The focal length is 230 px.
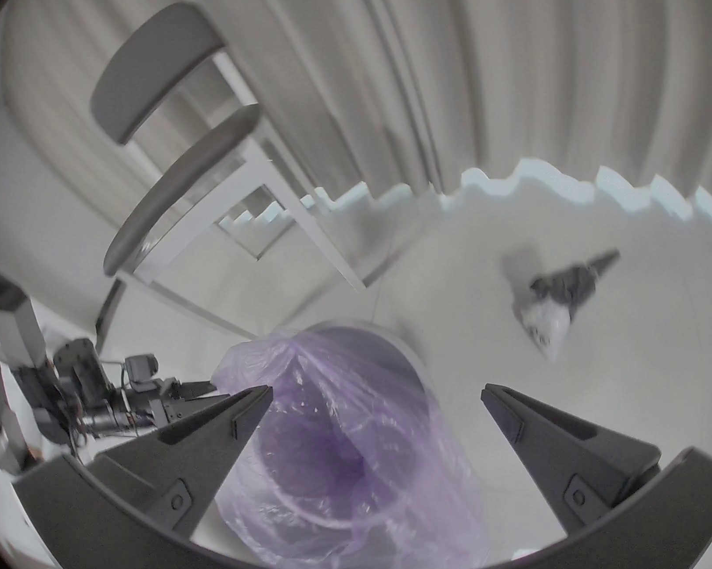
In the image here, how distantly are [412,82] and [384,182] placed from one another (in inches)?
12.91

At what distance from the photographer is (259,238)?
93.1cm

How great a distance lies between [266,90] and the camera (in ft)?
1.501

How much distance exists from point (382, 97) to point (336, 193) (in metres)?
0.395

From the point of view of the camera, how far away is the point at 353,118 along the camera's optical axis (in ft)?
1.624

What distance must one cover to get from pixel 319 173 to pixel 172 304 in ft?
1.858

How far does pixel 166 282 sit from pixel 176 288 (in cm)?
23.9

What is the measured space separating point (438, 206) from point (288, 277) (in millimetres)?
514

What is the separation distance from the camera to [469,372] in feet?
1.279

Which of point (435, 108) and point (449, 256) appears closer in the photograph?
point (435, 108)

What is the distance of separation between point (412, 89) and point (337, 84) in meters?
0.181

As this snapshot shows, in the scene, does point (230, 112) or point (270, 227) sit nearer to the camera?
point (230, 112)

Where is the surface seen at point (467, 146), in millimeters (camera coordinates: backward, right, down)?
(-499, 291, -366)

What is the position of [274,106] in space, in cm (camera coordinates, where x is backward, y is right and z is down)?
(-49.8, -22.9, -47.6)

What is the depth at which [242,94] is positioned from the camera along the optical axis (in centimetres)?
42.7

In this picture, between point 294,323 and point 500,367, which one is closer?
point 500,367

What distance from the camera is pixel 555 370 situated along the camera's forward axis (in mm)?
315

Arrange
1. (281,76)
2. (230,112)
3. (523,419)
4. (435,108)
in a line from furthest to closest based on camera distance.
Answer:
1. (230,112)
2. (281,76)
3. (435,108)
4. (523,419)

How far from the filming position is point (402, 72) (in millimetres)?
343

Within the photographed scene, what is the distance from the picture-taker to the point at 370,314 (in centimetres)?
54.3

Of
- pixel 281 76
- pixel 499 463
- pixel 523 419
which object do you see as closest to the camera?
pixel 523 419

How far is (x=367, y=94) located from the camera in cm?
45.7

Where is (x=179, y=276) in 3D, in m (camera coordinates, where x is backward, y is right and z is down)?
(-1.147, -1.034, -0.039)
